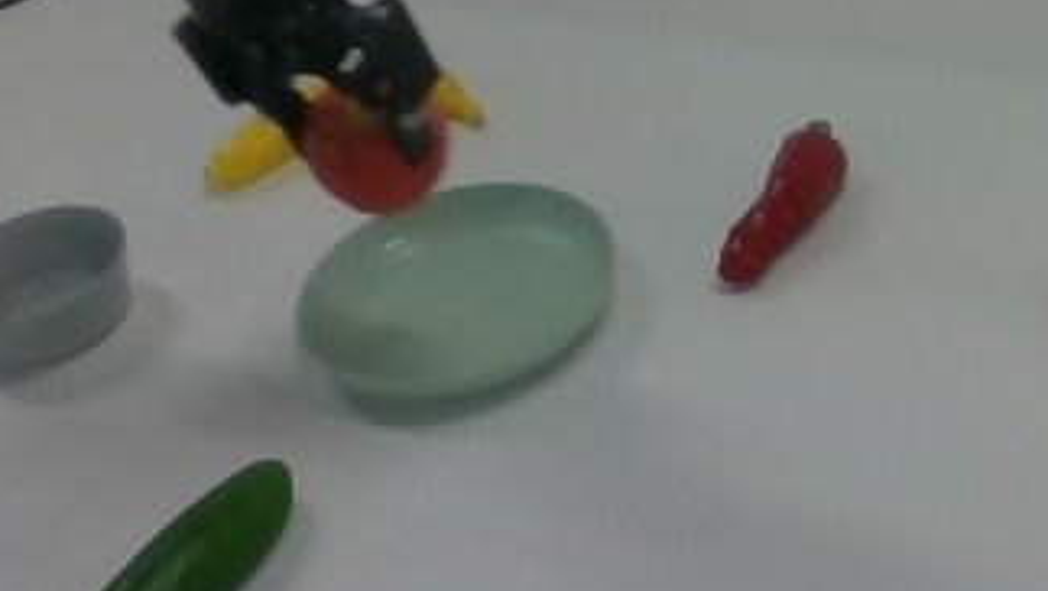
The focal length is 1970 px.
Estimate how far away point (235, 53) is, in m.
1.078
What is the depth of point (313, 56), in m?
1.017
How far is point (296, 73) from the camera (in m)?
1.046
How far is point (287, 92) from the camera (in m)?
1.088
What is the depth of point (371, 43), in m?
0.998
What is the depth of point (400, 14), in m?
1.007
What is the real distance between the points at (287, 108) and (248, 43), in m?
0.068
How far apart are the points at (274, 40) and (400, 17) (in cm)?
7.5
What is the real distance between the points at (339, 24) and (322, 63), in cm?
2.6
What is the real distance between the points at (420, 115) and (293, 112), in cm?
8.5
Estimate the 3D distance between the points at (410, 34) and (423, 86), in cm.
3.0
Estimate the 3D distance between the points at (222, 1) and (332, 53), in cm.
6.7
